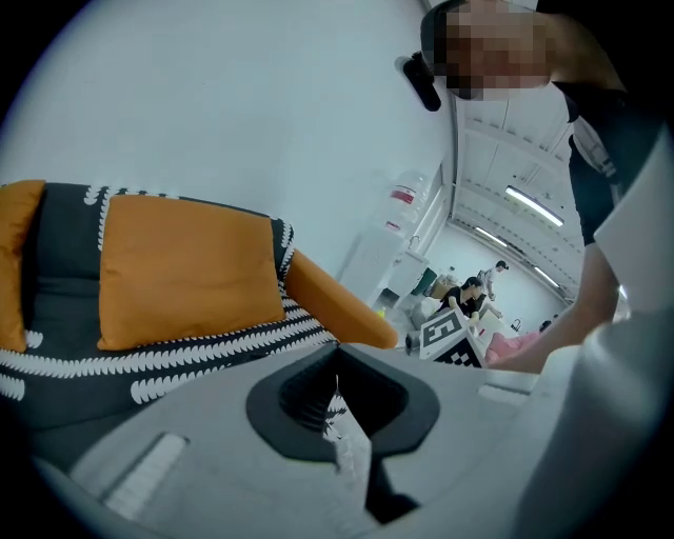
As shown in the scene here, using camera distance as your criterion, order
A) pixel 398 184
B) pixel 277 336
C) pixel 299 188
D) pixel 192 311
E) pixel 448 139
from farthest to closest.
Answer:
pixel 448 139
pixel 398 184
pixel 299 188
pixel 277 336
pixel 192 311

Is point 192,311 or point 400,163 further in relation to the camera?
point 400,163

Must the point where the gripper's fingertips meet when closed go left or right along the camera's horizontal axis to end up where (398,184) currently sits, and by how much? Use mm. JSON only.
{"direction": "right", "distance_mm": 450}

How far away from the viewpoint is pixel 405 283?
2058 mm

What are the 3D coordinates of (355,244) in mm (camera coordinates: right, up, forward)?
(161, 191, 1314)

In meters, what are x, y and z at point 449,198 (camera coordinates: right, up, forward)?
(3.161, 1.939, 3.709)

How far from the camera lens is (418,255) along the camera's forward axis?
1.948m

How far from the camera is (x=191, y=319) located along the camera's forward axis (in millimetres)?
285

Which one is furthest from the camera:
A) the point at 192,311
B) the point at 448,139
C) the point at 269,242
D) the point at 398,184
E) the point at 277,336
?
the point at 448,139

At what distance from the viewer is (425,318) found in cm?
179.0

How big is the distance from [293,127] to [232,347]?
0.796 meters

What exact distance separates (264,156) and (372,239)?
0.868 m

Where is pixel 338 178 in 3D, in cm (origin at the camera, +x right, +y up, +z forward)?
(1.4, 50.1, 82.6)

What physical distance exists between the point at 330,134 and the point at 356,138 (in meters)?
0.197

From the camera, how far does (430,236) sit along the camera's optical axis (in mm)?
4325

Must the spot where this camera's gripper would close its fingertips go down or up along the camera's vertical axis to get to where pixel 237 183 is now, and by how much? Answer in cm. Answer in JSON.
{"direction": "up", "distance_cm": 36.5}

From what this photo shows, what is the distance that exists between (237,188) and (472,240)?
6594mm

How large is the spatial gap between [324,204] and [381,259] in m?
0.553

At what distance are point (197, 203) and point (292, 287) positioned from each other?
0.494 metres

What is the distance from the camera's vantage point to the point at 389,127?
85.0cm

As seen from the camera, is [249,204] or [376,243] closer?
[249,204]

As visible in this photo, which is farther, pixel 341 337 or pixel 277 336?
pixel 341 337

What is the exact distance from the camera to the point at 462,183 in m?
2.892

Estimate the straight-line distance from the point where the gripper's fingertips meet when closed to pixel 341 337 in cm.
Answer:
48.6

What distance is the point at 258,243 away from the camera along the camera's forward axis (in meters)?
0.499

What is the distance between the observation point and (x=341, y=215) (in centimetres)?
101.0

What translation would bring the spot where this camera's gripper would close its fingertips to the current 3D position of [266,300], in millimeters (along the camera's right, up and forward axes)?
(-223, -50, 359)
